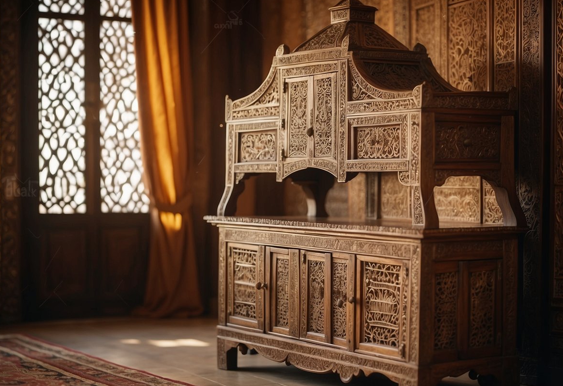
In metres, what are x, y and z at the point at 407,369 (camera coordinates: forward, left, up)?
(4.19, -0.66, -0.92)

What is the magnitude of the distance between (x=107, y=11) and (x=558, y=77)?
4.29m

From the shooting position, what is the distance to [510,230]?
448 centimetres

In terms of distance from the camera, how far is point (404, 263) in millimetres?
4241

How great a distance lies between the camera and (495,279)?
448 cm

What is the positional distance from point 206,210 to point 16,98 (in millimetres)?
1958

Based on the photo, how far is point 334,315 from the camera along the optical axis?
4666 mm

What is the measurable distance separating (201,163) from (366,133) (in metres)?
3.17

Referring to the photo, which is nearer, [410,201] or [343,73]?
[343,73]

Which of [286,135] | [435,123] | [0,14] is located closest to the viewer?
[435,123]

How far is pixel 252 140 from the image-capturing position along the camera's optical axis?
5.38 metres

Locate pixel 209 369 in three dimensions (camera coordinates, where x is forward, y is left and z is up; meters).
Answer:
(5.26, 0.47, -1.16)

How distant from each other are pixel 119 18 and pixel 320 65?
10.3 ft

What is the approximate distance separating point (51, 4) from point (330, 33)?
3.26 m

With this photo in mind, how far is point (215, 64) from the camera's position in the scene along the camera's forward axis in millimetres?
7476

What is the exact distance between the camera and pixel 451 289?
4.32 metres

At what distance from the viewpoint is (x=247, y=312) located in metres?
5.30

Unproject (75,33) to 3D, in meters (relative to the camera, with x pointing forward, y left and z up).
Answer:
(7.21, 1.86, 1.43)

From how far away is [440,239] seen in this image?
13.8 feet

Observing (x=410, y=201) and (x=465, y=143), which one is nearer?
(x=465, y=143)

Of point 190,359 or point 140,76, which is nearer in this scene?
point 190,359

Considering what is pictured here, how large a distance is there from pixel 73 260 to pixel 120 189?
768mm

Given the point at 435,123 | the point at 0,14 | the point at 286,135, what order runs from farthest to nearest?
the point at 0,14
the point at 286,135
the point at 435,123
